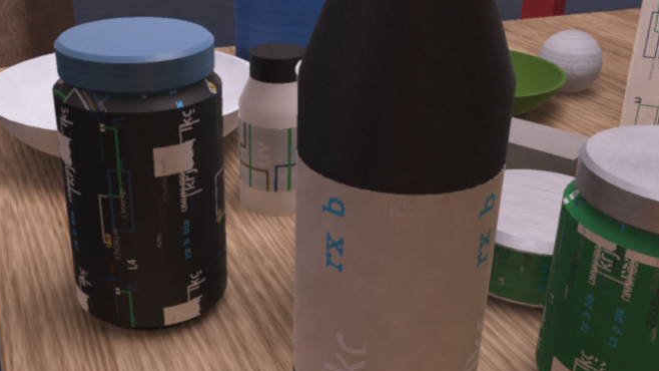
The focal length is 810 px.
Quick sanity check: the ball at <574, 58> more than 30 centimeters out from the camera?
yep
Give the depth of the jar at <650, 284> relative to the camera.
26.7 centimeters from the camera.
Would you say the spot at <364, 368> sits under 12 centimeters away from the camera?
nope
